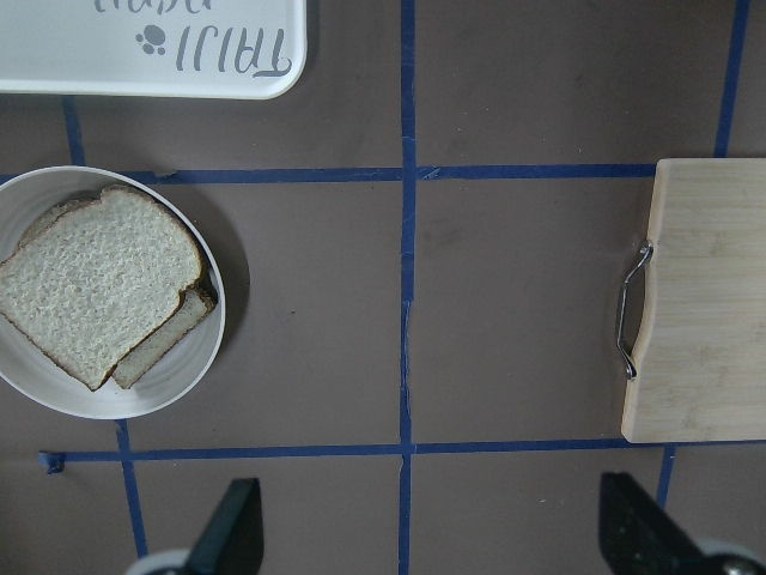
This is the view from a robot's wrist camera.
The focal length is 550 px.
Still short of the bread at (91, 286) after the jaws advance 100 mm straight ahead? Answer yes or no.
yes
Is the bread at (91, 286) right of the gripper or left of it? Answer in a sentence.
Compared with the jaws, the bread at (91, 286) is off to the left.
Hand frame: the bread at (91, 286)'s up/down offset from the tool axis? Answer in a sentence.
In the gripper's frame, the bread at (91, 286) sits relative to its pointing line, up or down, at 37 mm up.
